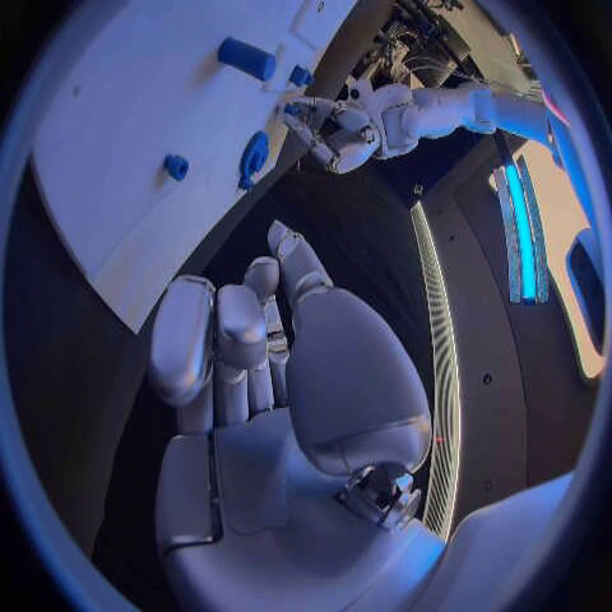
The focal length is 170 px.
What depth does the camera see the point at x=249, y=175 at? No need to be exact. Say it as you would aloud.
nine inches
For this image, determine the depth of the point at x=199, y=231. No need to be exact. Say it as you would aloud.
eight inches
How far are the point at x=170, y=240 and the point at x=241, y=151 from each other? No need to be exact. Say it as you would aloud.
five inches
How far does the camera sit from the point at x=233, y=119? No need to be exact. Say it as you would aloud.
five inches
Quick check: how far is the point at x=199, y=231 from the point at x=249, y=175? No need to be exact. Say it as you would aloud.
four inches
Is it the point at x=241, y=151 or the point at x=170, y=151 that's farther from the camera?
the point at x=241, y=151
